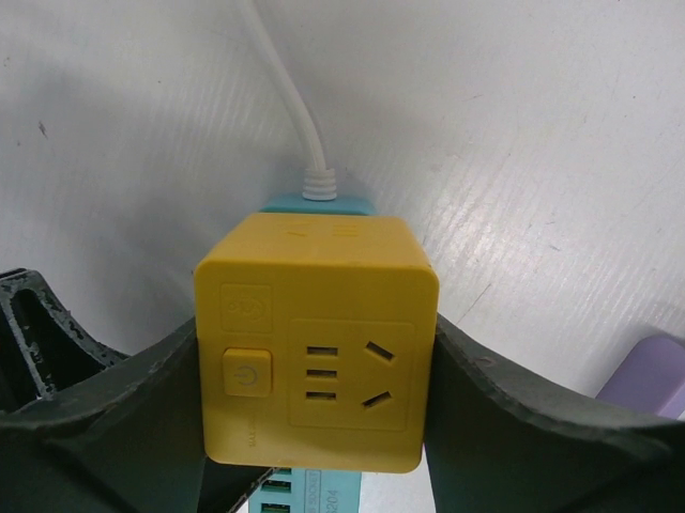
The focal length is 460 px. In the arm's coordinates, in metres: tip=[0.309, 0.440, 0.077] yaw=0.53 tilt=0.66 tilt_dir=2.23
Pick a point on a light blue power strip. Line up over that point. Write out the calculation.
Light blue power strip: pixel (299, 491)
Going straight down, the gripper lands at: (316, 315)
Error right in the image ≈ -0.009 m
Error up in the image ≈ -0.075 m
Image right, in the arm's axes = (cos(yaw), sin(yaw)) = (cos(0.53), sin(0.53)) = (0.863, 0.506)
Image up, in the arm's axes = (-sin(yaw), cos(yaw)) = (-0.506, 0.863)
Move = error right × image right + error up × image up = -0.009 × (0.863, 0.506) + (-0.075) × (-0.506, 0.863) = (0.030, -0.069) m
Goal = tip + move = (0.309, 0.440) + (0.030, -0.069) = (0.339, 0.371) m
Length of the move = √(0.030² + (-0.069)²) = 0.075 m
Lined up before moving (within 0.02 m)? 0.075 ≥ 0.02, so no
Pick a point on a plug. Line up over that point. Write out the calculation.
Plug: pixel (318, 285)
Going straight down, the gripper lands at: (316, 315)
Error right in the image ≈ 0.005 m
Error up in the image ≈ 0.022 m
Image right, in the arm's axes = (cos(yaw), sin(yaw)) = (cos(0.53), sin(0.53)) = (0.863, 0.506)
Image up, in the arm's axes = (-sin(yaw), cos(yaw)) = (-0.506, 0.863)
Move = error right × image right + error up × image up = 0.005 × (0.863, 0.506) + 0.022 × (-0.506, 0.863) = (-0.007, 0.022) m
Goal = tip + move = (0.309, 0.440) + (-0.007, 0.022) = (0.302, 0.462) m
Length of the move = √((-0.007)² + 0.022²) = 0.023 m
Lined up before moving (within 0.02 m)? 0.023 ≥ 0.02, so no
